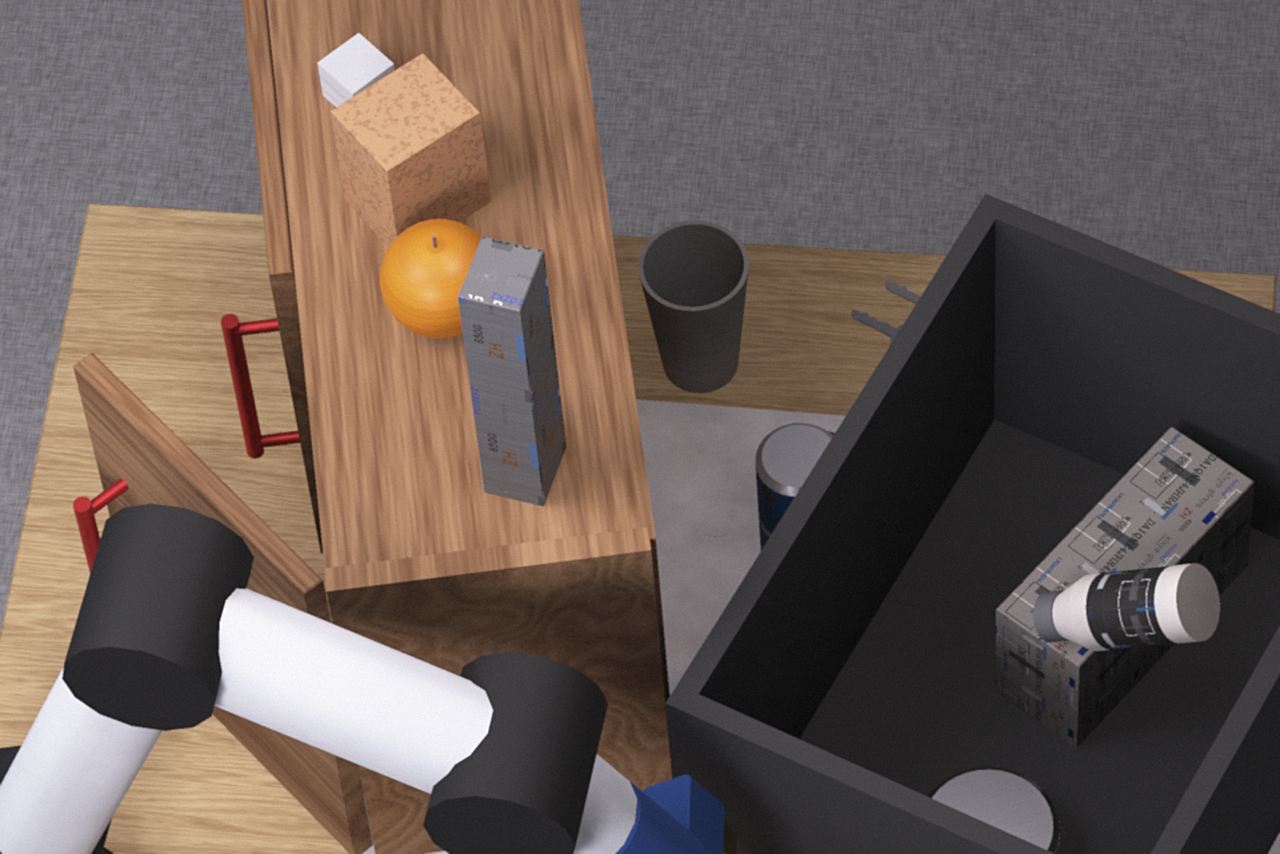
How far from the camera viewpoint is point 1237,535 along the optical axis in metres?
3.33

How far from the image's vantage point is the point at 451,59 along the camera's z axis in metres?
3.24

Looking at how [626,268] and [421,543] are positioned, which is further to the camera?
[626,268]

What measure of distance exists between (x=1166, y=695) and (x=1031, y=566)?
0.406 ft

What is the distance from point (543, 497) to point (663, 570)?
1.154ft

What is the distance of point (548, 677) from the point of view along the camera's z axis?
9.679 feet

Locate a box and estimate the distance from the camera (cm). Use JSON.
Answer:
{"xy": [512, 370], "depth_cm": 295.4}

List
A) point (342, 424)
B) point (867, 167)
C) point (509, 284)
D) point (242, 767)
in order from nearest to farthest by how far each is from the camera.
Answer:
1. point (509, 284)
2. point (342, 424)
3. point (242, 767)
4. point (867, 167)

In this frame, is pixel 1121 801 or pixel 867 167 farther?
pixel 867 167

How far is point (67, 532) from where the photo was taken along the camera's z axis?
3438 millimetres

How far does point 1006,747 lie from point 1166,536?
0.16 metres

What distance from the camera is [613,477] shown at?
3.07m

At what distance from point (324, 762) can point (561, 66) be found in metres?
0.43

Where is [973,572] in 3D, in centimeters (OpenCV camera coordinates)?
(20.7, 9.0, 338.2)

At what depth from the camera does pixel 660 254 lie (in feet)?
11.23

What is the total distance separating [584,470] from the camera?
3.08 metres

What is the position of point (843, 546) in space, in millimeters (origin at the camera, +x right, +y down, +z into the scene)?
(121, 71, 3244)

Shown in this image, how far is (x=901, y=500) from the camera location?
3320mm
